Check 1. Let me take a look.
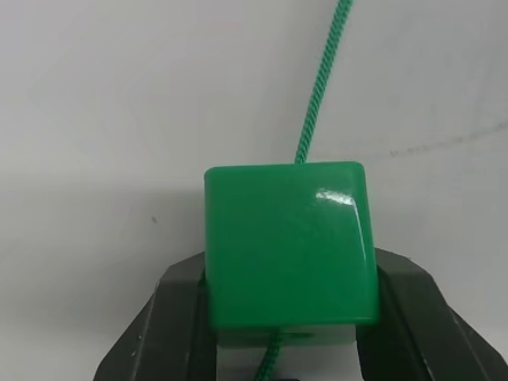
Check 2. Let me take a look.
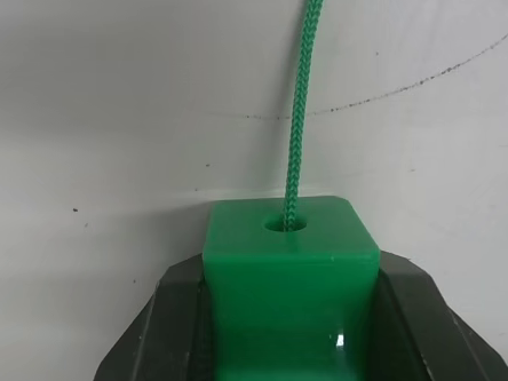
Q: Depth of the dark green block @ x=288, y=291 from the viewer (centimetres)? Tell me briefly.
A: 7.4 cm from the camera.
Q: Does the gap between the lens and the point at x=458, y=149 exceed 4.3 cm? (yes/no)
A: yes
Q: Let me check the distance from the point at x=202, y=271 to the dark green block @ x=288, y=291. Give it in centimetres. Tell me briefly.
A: Straight line: 1.5 cm.
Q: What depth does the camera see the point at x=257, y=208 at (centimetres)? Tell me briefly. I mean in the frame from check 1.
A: Around 7.8 cm.
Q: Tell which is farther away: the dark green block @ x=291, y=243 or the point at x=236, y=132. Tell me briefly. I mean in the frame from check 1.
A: The point at x=236, y=132.
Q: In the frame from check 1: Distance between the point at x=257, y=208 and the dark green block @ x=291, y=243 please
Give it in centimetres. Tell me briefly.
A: Somewhere around 0.8 cm.
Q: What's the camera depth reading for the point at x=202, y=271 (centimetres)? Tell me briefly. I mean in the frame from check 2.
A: Approximately 7.8 cm.
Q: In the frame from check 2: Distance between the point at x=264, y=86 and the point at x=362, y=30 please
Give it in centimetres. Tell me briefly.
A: Just about 2.1 cm.
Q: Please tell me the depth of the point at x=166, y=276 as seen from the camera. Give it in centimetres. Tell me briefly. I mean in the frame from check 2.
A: The depth is 7.8 cm.
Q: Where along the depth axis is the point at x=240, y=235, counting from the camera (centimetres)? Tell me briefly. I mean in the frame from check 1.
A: Roughly 7.7 cm.
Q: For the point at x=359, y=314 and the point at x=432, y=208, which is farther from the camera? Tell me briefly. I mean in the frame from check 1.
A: It's the point at x=432, y=208.
